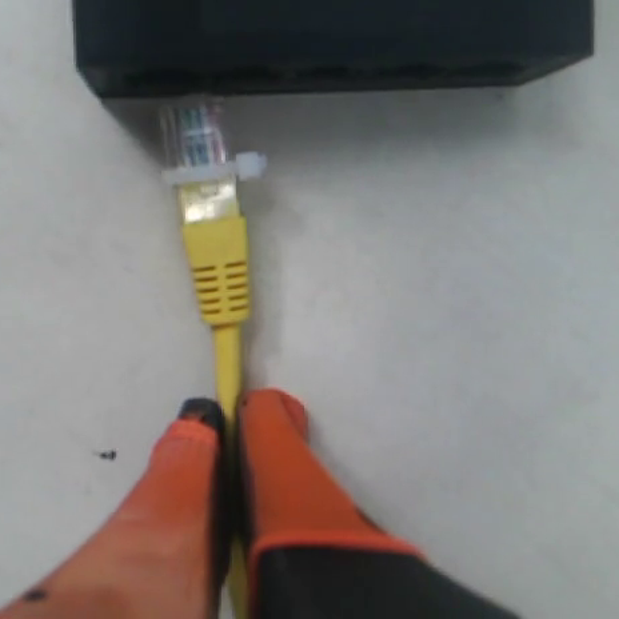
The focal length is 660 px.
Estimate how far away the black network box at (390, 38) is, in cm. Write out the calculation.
Real size ≈ 8.2 cm
Edge pixels: (76, 38), (592, 38)
Size in the image = 592 − 76 = 516 px
Depth = focal length × real size ÷ size in the image = 660 × 8.2 ÷ 516 = 10.5 cm
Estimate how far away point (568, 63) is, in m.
0.112
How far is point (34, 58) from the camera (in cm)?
12.3
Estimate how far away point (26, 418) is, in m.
0.127
